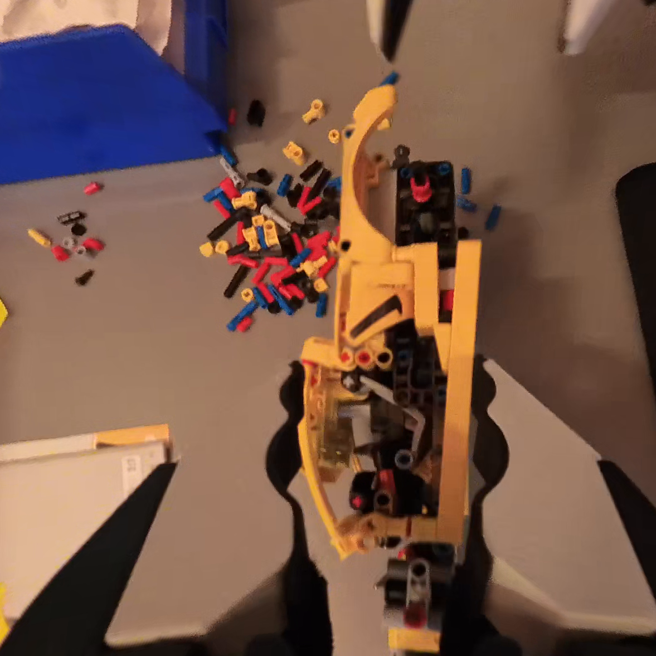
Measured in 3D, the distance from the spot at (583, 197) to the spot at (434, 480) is 22.8 cm.
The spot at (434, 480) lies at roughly 14.3 cm from the camera.
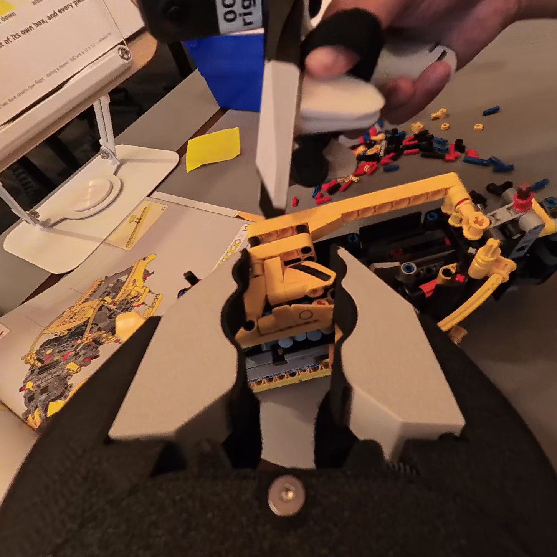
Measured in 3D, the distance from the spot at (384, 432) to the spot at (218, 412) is 3.6 cm.
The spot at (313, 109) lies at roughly 14.5 cm from the camera.
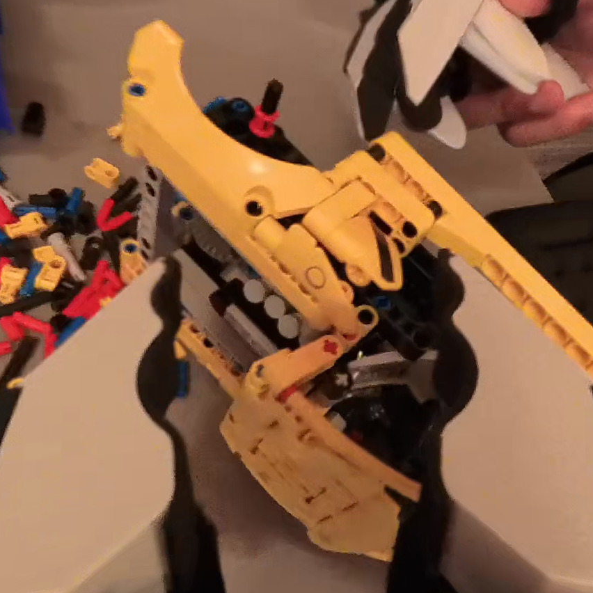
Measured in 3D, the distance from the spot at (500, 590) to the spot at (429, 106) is 20.0 cm.
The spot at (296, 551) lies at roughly 21.6 cm from the camera.
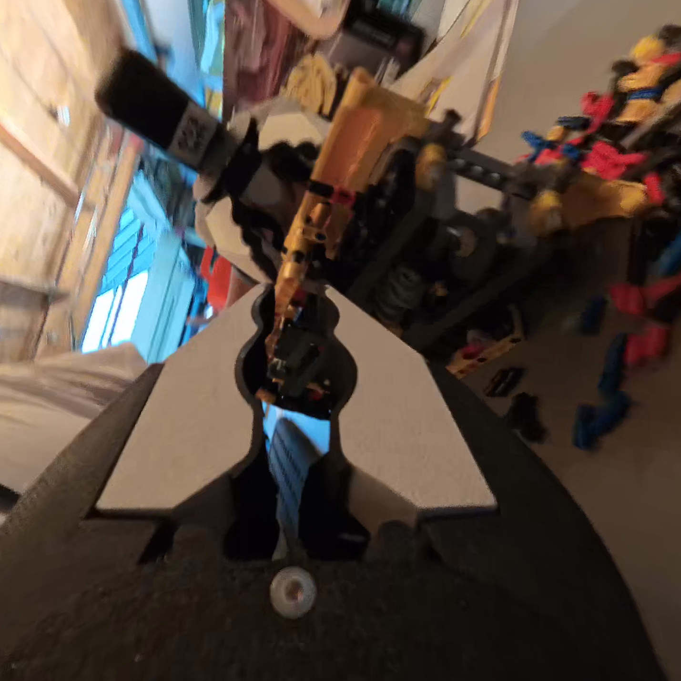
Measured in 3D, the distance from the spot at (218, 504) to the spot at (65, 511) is 2.4 cm.
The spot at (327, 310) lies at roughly 12.1 cm from the camera.
